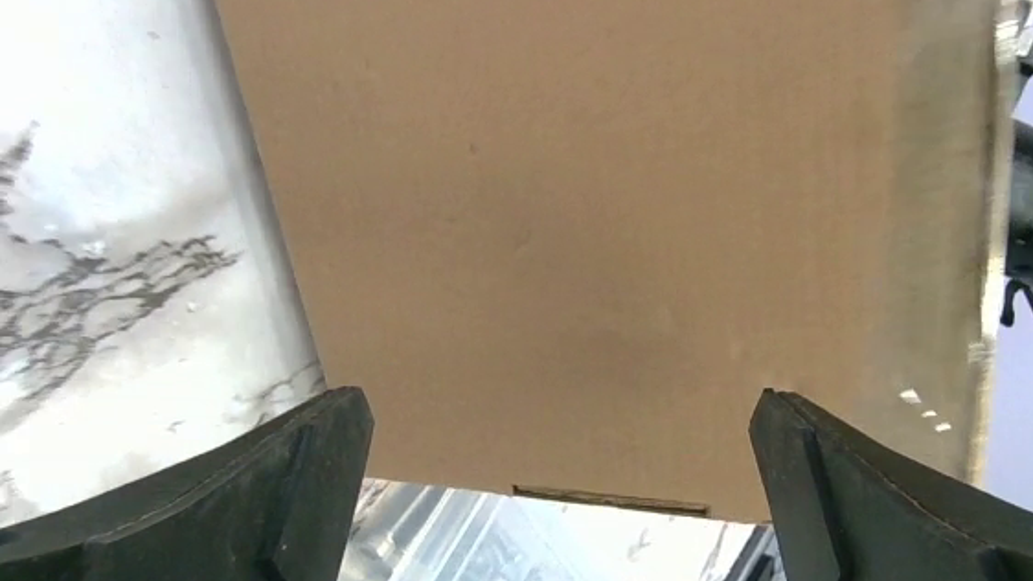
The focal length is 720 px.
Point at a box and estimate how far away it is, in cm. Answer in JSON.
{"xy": [635, 149], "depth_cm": 15.4}
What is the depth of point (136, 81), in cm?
18.5
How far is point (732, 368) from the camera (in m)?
0.169
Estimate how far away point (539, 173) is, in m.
0.164
